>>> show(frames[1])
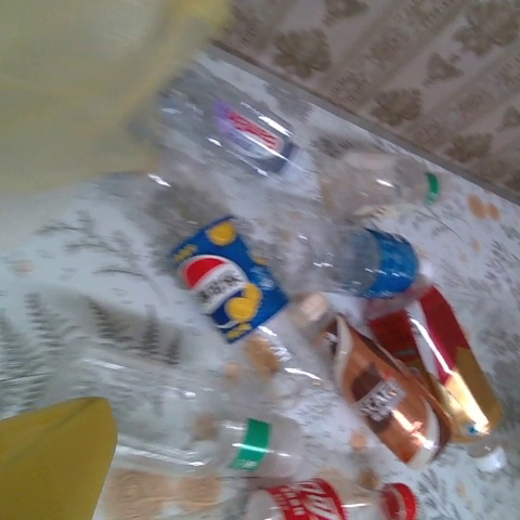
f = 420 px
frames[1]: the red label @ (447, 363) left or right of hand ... right
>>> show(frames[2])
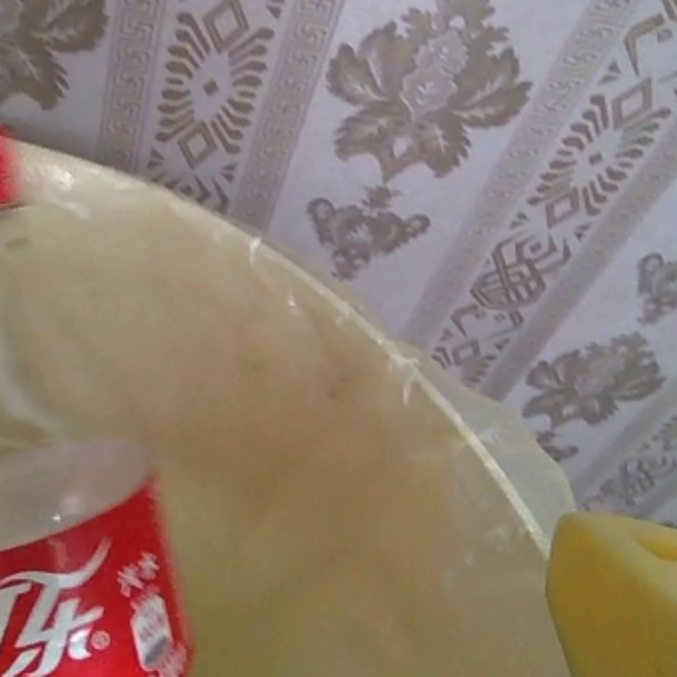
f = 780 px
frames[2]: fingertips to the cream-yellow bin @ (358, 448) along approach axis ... 6.7 cm
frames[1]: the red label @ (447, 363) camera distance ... 36.9 cm
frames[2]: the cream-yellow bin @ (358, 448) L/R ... right
